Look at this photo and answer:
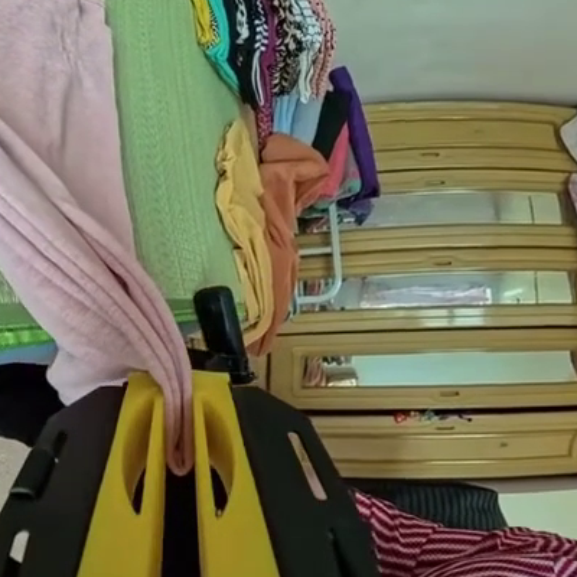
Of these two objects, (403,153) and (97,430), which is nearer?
(97,430)

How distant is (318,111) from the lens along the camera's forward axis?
4.860 ft

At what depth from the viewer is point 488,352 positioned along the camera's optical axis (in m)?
1.884

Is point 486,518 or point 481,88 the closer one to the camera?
point 486,518

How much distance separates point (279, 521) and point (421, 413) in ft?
6.474

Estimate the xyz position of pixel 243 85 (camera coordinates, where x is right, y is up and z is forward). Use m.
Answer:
(-0.089, 0.519, 0.996)

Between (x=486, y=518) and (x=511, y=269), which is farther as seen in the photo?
(x=511, y=269)

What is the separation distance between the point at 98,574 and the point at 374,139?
2085mm

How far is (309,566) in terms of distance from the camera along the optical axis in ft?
0.208

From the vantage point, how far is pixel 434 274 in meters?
1.935

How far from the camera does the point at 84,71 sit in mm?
362

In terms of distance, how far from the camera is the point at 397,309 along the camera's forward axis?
6.385 ft

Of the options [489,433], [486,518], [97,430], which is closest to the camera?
[97,430]

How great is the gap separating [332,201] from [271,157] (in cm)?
52.8

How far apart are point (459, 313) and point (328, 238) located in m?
0.704

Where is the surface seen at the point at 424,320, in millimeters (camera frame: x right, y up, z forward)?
(649, -130, 1922)

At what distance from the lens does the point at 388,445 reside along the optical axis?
186.7 cm

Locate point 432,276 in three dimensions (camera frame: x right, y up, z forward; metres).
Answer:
(0.684, 0.078, 1.942)

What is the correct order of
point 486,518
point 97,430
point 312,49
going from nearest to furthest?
point 97,430
point 312,49
point 486,518

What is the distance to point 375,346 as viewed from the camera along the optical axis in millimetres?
1950

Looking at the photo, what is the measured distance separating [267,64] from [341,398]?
1500mm

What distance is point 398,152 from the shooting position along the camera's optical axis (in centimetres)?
192.4

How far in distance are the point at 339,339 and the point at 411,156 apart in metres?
0.937
